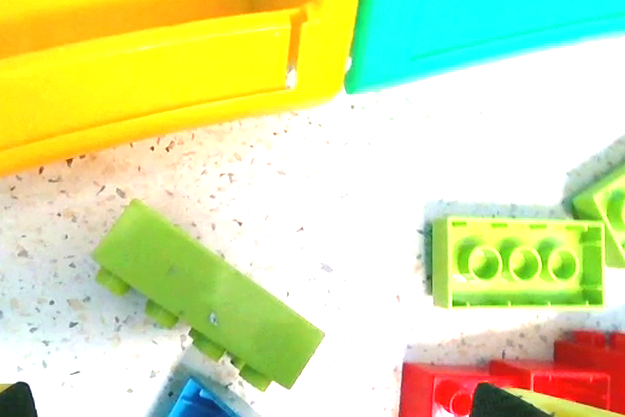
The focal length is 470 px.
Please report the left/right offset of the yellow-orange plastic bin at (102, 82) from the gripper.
left 4 cm
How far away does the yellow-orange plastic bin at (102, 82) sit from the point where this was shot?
around 11 cm
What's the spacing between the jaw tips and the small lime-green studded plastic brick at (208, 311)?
around 3 cm
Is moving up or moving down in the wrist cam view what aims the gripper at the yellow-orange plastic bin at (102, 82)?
up
